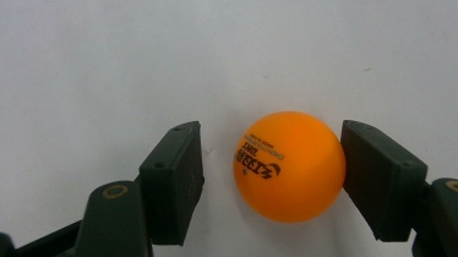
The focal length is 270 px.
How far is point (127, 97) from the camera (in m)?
0.121
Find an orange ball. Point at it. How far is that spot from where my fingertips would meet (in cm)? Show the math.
Where the fingertips would meet: pixel (272, 162), depth ≈ 11.2 cm
Orange ball: pixel (289, 163), depth ≈ 7.8 cm
Forward = object depth - fingertip depth = 7.8 - 11.2 = -3.4 cm
Right of the fingertips ≈ 0.2 cm
Down from the fingertips ≈ -0.2 cm
Total distance = sqrt(forward^2 + right^2 + down^2) = sqrt((-3.4)^2 + 0.2^2 + (-0.2)^2) = 3.4 cm
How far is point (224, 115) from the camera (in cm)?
12.0
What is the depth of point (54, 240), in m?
0.061
